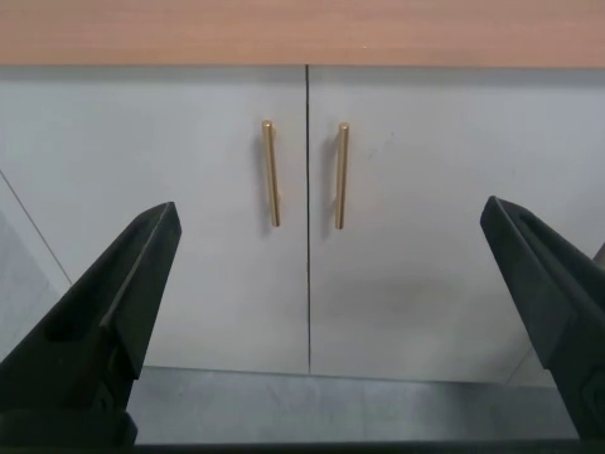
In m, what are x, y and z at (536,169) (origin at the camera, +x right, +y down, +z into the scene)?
(0.251, -0.062, 0.439)

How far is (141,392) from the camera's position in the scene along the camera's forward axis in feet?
2.857

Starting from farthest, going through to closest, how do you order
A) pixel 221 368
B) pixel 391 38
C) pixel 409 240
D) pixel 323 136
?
pixel 221 368, pixel 409 240, pixel 323 136, pixel 391 38

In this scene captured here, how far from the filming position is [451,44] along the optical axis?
34.8 cm

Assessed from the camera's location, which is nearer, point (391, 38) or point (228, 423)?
point (391, 38)

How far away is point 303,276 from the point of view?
1.904 ft

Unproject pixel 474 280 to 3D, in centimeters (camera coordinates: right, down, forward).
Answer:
(24.0, 7.5, 57.2)

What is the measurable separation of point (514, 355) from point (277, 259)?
46.4 cm

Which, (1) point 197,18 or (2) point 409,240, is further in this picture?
(2) point 409,240

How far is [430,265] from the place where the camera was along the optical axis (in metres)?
0.552

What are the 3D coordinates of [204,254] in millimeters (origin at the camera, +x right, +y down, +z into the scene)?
(-132, 36, 559)

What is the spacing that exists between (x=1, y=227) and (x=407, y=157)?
1.736 feet

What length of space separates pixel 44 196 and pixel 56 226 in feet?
0.168

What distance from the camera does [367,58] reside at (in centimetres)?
35.7

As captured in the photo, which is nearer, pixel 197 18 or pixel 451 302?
pixel 197 18

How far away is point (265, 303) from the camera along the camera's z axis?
2.062 ft

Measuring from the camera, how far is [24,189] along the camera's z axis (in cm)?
50.6

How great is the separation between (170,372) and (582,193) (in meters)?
0.824

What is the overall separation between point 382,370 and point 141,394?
1.677 feet

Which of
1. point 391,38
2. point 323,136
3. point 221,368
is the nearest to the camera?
point 391,38

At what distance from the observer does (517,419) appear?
0.828 m

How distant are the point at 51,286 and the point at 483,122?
65.9cm

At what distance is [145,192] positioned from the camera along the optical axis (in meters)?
0.489
